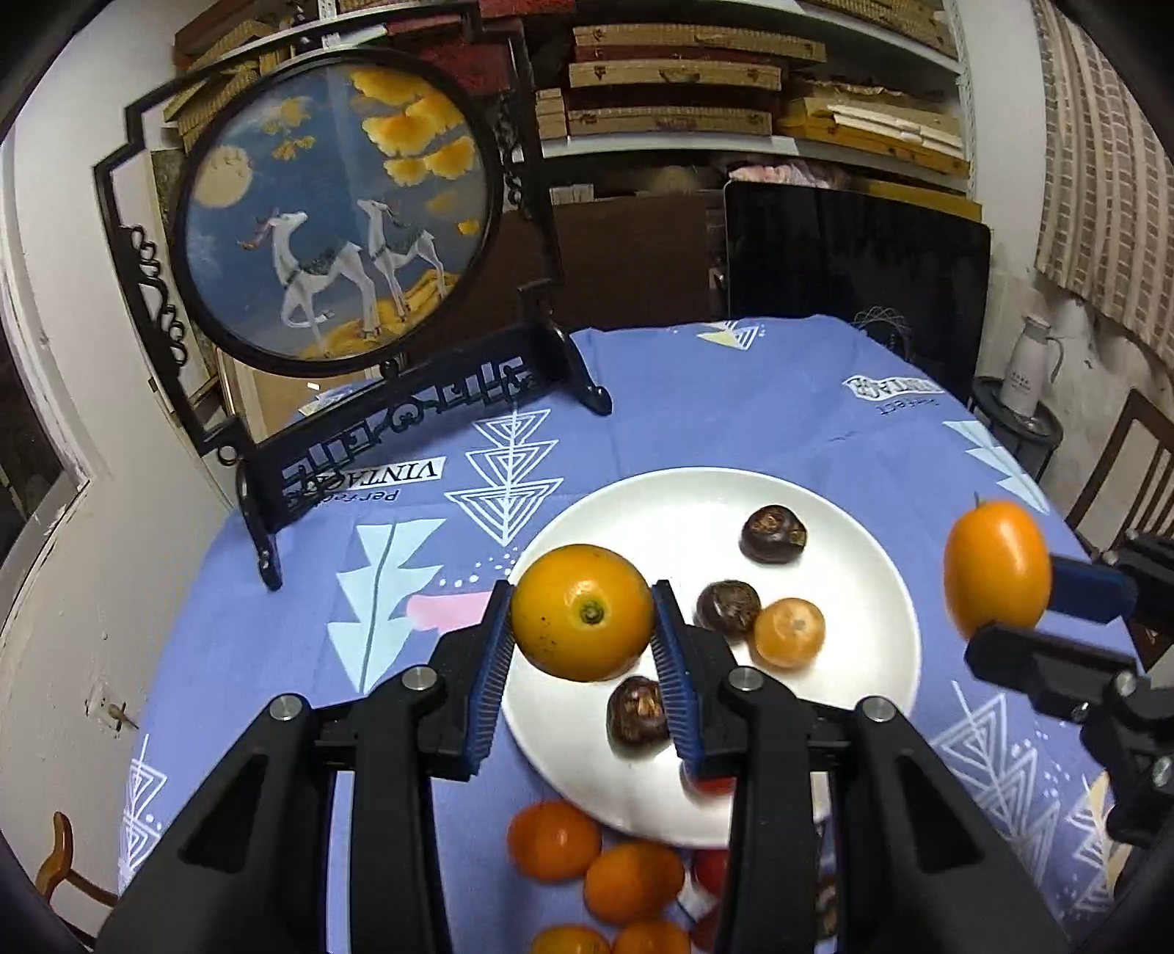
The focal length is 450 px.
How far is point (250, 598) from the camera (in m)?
0.321
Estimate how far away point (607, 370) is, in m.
0.538
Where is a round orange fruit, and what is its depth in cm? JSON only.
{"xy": [580, 607], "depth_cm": 9.6}
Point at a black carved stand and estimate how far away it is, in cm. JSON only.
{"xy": [291, 472], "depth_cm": 37.6}
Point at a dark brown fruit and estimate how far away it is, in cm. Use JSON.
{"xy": [772, 534], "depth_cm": 28.4}
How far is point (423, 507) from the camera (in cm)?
38.6
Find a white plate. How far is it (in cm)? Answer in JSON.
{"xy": [674, 521], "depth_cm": 32.5}
